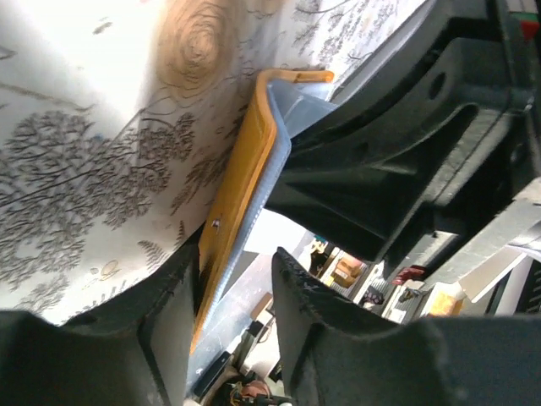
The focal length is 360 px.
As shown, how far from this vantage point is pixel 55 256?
0.11 meters

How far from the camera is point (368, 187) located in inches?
5.89

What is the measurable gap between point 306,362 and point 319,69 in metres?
0.18

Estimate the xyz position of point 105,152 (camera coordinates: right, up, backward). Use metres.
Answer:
(-0.048, 0.015, -0.101)

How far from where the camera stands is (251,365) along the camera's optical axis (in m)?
0.93

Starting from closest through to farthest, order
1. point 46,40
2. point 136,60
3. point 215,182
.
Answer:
point 46,40 < point 136,60 < point 215,182

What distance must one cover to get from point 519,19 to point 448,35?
0.056 feet

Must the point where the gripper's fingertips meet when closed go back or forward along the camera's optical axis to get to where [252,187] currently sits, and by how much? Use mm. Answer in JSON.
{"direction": "back", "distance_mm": 33}

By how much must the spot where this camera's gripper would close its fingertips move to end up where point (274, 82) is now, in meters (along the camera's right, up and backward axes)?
(0.017, 0.071, -0.007)

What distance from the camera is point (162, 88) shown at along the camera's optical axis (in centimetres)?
10.7

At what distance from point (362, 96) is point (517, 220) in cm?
6.8

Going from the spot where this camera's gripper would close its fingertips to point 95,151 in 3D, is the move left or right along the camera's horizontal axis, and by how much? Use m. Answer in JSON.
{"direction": "left", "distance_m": 0.033}

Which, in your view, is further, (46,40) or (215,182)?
(215,182)

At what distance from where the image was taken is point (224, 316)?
16.12 inches

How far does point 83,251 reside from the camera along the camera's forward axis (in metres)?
0.12

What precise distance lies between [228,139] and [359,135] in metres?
0.06

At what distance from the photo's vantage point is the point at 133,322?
6.9cm

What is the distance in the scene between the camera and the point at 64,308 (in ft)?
0.41

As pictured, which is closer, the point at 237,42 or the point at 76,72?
the point at 76,72

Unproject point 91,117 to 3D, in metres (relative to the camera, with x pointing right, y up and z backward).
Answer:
(-0.046, 0.022, -0.089)

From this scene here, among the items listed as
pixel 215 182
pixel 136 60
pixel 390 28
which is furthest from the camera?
pixel 390 28

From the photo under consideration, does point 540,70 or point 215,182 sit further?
point 215,182

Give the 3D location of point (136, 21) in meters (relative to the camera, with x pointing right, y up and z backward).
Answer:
(-0.032, 0.044, -0.085)

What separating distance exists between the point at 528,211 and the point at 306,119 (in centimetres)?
9.9

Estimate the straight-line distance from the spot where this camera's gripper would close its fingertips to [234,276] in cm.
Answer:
17.8

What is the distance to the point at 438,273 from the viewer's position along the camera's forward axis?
0.15 metres
